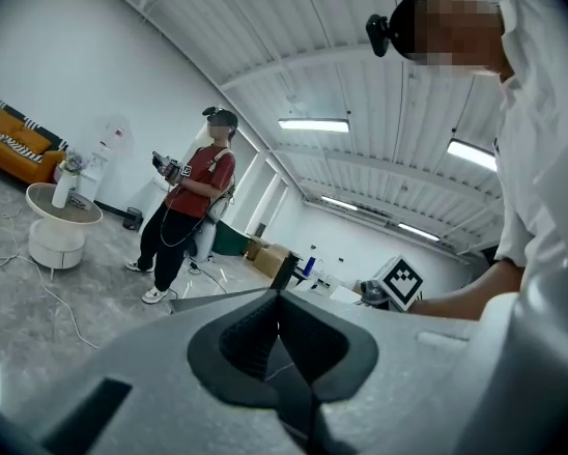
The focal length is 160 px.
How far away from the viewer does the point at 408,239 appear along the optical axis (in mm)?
4175

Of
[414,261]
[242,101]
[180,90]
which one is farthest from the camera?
[414,261]

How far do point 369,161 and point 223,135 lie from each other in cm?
265.8

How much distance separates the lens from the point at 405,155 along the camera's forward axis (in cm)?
204.8

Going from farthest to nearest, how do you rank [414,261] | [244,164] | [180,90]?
[414,261] > [244,164] > [180,90]

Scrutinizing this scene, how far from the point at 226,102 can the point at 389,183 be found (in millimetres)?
3841

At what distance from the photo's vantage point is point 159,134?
71.19 inches

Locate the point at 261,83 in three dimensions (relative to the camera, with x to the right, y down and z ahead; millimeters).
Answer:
(-339, -2319, 1919)

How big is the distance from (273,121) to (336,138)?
1.361 m

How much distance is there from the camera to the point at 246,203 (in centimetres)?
416.3

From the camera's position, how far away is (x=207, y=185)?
92.4 cm

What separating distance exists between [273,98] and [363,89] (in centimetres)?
151.9

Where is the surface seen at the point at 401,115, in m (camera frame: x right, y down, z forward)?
(1.508, -1.375, 1.429)

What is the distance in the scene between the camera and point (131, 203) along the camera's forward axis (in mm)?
1870

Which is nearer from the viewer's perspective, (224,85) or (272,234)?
(224,85)

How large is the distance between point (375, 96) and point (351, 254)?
430.9 centimetres

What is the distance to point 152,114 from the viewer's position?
5.196 feet

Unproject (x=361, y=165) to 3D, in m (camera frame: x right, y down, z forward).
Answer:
(1.466, -1.152, 2.654)

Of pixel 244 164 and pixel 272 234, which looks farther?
pixel 272 234

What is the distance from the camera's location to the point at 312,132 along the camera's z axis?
2671mm

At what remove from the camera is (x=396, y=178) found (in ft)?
8.946

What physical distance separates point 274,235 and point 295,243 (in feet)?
3.065
